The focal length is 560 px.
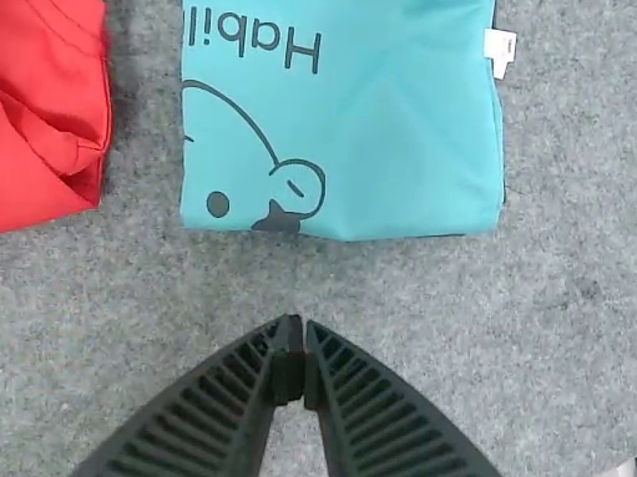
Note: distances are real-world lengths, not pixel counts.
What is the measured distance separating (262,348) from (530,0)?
28.9 cm

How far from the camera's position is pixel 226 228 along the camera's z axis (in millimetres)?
236

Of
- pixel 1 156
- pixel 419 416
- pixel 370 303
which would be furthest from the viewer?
pixel 370 303

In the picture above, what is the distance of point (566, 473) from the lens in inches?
12.20

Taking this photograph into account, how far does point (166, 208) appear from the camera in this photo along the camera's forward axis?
0.273 metres

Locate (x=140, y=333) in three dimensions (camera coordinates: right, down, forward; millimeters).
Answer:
(-83, 44, 267)

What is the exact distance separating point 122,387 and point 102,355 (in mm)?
18

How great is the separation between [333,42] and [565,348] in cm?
21.0

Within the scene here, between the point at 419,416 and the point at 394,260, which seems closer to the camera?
the point at 419,416

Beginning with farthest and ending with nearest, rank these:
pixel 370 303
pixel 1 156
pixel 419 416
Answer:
pixel 370 303 > pixel 1 156 > pixel 419 416

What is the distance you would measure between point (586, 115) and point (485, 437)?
0.195 metres

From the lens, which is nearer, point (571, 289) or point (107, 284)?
point (107, 284)

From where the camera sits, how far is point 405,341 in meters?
0.295

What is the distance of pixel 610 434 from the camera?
12.50 inches

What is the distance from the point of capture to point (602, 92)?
330 mm

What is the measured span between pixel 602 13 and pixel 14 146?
324 mm

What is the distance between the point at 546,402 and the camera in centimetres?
31.0

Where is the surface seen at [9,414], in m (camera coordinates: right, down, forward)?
(-0.136, 0.078, 0.254)

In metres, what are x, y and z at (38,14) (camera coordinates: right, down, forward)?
(-0.114, -0.091, 0.234)

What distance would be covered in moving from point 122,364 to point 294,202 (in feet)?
0.365

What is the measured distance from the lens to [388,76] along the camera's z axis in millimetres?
262

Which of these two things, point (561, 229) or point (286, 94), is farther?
point (561, 229)

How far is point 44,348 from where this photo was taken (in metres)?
0.259
